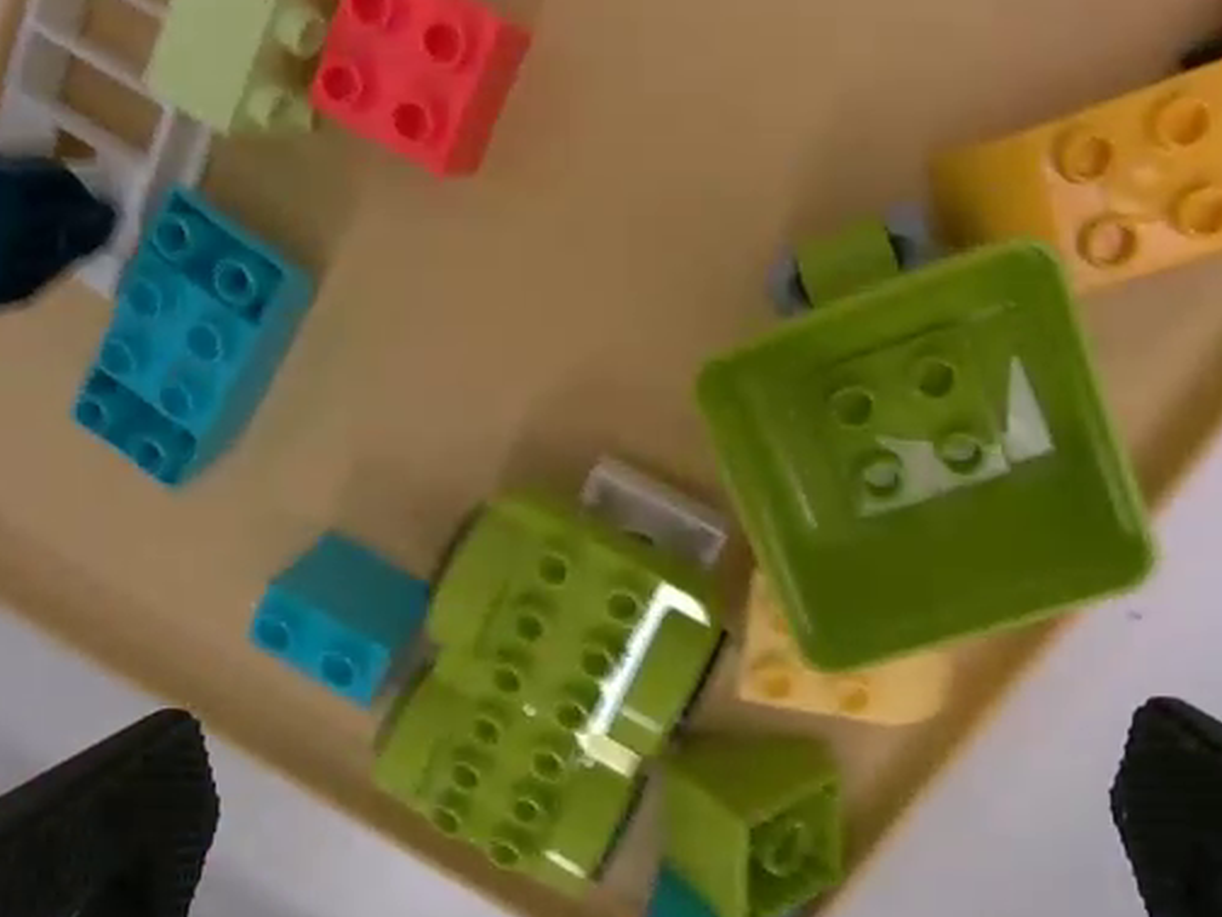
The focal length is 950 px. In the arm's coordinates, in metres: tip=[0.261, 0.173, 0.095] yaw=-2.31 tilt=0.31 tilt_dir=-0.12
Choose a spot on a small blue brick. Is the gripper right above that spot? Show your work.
Small blue brick: at (338, 614)
Going straight down, the gripper lands at: (747, 517)
Error right in the picture ≈ -0.095 m
Error up in the picture ≈ -0.035 m
Picture right, in the arm's axes = (cos(yaw), sin(yaw)) = (cos(-2.31), sin(-2.31)) = (-0.674, -0.739)
Picture up, in the arm's axes = (-sin(yaw), cos(yaw)) = (0.739, -0.674)
Move = error right * picture right + error up * picture up = -0.095 * (-0.674, -0.739) + (-0.035) * (0.739, -0.674) = (0.038, 0.094) m
Target = tip + move = (0.261, 0.173) + (0.038, 0.094) = (0.299, 0.267) m
Length of the move = sqrt(0.038^2 + 0.094^2) = 0.101 m
Lined up (within 0.02 m)? 0.101 >= 0.02, so no
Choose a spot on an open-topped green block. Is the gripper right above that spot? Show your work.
Open-topped green block: at (920, 469)
Going straight down, the gripper lands at: (747, 517)
Error right in the picture ≈ 0.031 m
Error up in the picture ≈ 0.005 m
Picture right, in the arm's axes = (cos(yaw), sin(yaw)) = (cos(-2.31), sin(-2.31)) = (-0.674, -0.739)
Picture up, in the arm's axes = (-sin(yaw), cos(yaw)) = (0.739, -0.674)
Move = error right * picture right + error up * picture up = 0.031 * (-0.674, -0.739) + 0.005 * (0.739, -0.674) = (-0.017, -0.026) m
Target = tip + move = (0.261, 0.173) + (-0.017, -0.026) = (0.244, 0.147) m
Length of the move = sqrt((-0.017)^2 + (-0.026)^2) = 0.031 m
Lined up (within 0.02 m)? 0.031 >= 0.02, so no
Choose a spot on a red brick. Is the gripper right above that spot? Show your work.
Red brick: at (425, 69)
Going straight down, the gripper lands at: (747, 517)
Error right in the picture ≈ -0.067 m
Error up in the picture ≈ 0.082 m
Picture right, in the arm's axes = (cos(yaw), sin(yaw)) = (cos(-2.31), sin(-2.31)) = (-0.674, -0.739)
Picture up, in the arm's axes = (-sin(yaw), cos(yaw)) = (0.739, -0.674)
Move = error right * picture right + error up * picture up = -0.067 * (-0.674, -0.739) + 0.082 * (0.739, -0.674) = (0.106, -0.006) m
Target = tip + move = (0.261, 0.173) + (0.106, -0.006) = (0.367, 0.167) m
Length of the move = sqrt(0.106^2 + (-0.006)^2) = 0.106 m
Lined up (within 0.02 m)? 0.106 >= 0.02, so no
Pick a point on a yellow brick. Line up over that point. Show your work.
Yellow brick: at (1128, 168)
Going straight down, the gripper lands at: (747, 517)
Error right in the picture ≈ 0.066 m
Error up in the picture ≈ 0.061 m
Picture right, in the arm's axes = (cos(yaw), sin(yaw)) = (cos(-2.31), sin(-2.31)) = (-0.674, -0.739)
Picture up, in the arm's axes = (-sin(yaw), cos(yaw)) = (0.739, -0.674)
Move = error right * picture right + error up * picture up = 0.066 * (-0.674, -0.739) + 0.061 * (0.739, -0.674) = (0.001, -0.090) m
Target = tip + move = (0.261, 0.173) + (0.001, -0.090) = (0.262, 0.083) m
Length of the move = sqrt(0.001^2 + (-0.090)^2) = 0.090 m
Lined up to begin with (within 0.02 m)? 0.090 >= 0.02, so no
